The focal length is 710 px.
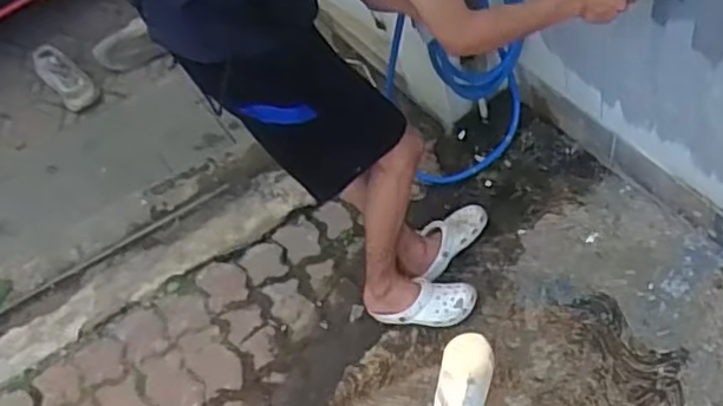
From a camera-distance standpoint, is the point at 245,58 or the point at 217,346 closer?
the point at 245,58

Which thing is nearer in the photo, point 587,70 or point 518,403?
point 518,403

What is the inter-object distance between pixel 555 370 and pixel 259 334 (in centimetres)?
76.1

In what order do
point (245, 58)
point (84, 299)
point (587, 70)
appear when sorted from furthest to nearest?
1. point (84, 299)
2. point (587, 70)
3. point (245, 58)

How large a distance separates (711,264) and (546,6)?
86.3 centimetres

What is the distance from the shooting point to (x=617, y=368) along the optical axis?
61.57 inches

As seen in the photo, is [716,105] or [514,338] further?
[514,338]

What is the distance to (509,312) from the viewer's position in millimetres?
1732

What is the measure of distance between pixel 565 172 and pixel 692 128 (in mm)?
447

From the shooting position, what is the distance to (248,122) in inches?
55.77

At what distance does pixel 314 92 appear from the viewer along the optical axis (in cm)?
134.4

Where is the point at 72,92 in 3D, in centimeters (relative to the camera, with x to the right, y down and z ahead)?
(-88.9, -33.3, 264.0)

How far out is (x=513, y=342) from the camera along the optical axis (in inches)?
66.15

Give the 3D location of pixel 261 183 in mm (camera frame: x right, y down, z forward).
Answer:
(-260, -44, 2148)

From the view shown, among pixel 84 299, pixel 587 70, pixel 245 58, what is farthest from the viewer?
pixel 84 299

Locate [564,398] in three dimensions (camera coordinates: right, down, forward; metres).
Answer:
(0.471, 0.456, 1.566)

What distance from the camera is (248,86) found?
1285 millimetres

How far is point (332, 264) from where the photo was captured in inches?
77.74

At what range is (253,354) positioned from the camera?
185.6 centimetres

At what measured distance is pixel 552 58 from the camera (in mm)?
1843

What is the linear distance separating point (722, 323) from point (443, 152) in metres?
0.940

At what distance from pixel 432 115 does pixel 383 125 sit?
30.63 inches

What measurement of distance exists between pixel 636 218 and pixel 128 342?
1.353 meters
